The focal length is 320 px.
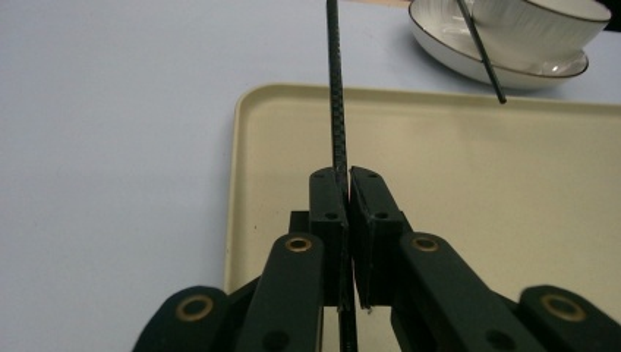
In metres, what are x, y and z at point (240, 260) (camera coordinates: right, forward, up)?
(-0.032, 0.147, -0.039)

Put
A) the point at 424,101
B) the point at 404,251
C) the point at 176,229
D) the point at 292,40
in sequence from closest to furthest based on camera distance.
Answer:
the point at 404,251 < the point at 176,229 < the point at 424,101 < the point at 292,40

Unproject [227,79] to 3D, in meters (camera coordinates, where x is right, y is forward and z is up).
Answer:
(-0.065, 0.249, 0.076)

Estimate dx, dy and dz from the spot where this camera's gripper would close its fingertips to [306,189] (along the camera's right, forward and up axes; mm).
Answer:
(-12, 70, 0)

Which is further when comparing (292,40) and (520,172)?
(292,40)

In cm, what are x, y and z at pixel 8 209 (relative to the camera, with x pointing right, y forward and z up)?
(-14.4, 15.0, -1.6)

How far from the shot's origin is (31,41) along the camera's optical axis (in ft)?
0.807

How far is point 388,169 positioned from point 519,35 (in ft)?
0.637

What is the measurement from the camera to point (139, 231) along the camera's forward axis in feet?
0.501

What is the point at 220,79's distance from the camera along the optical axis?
248 mm

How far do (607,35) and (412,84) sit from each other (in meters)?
0.411

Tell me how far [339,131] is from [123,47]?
23.6 cm

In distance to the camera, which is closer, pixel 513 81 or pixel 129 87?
pixel 129 87

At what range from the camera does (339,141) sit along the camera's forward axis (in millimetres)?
114

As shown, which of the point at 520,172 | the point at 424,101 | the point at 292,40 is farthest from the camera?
the point at 292,40

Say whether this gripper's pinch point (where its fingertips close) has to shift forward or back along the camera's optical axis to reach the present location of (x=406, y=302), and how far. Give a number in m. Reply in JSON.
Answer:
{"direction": "back", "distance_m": 0.046}

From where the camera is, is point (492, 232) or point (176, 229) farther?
point (492, 232)

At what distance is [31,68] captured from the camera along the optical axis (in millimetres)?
224

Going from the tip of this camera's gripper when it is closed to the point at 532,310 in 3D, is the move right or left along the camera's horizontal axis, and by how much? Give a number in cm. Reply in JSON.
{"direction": "right", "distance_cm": 2.8}

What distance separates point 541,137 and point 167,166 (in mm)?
279

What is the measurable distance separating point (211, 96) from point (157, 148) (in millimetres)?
63

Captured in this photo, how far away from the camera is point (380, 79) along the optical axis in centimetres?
28.4

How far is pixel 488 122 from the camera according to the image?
0.843ft

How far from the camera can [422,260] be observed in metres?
0.063

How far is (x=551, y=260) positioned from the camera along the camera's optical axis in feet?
0.574

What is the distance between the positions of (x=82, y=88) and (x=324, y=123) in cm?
16.9

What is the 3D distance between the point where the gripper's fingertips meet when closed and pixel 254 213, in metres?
0.067
